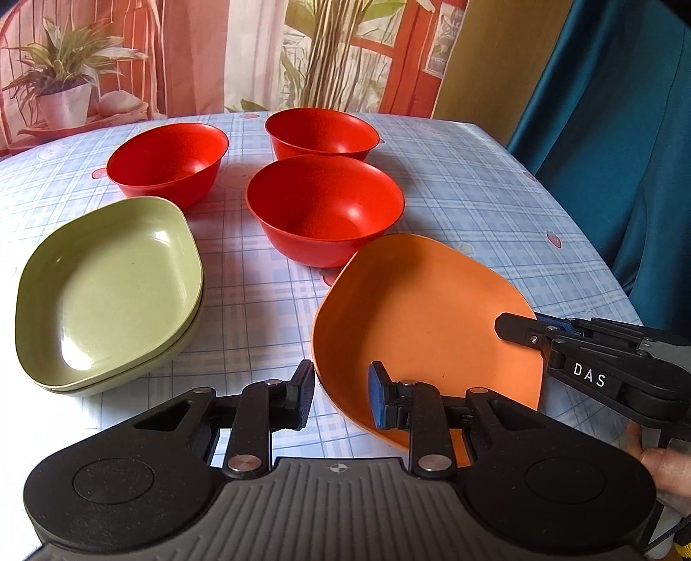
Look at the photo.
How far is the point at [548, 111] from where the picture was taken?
52.0 cm
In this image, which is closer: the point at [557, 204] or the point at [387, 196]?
the point at [387, 196]
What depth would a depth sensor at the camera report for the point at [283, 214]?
25.9 cm
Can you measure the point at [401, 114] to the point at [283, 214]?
42.5 cm
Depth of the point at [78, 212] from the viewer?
24.4 cm
